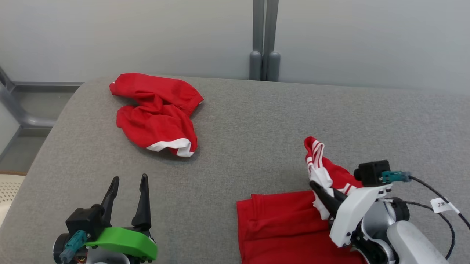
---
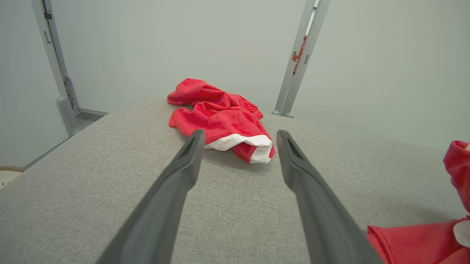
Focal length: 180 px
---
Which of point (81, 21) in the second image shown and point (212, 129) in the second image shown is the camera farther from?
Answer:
Point (81, 21) in the second image shown
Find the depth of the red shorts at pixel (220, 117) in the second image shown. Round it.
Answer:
Approx. 12 inches
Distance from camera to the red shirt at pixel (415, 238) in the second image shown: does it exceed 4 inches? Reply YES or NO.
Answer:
YES
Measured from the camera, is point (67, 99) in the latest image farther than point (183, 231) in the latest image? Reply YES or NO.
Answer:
YES
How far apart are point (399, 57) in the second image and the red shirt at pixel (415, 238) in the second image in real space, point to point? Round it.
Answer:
Approx. 29 inches
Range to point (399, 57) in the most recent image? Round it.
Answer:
Approx. 27 inches
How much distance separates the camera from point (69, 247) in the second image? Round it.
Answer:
Approx. 7 inches
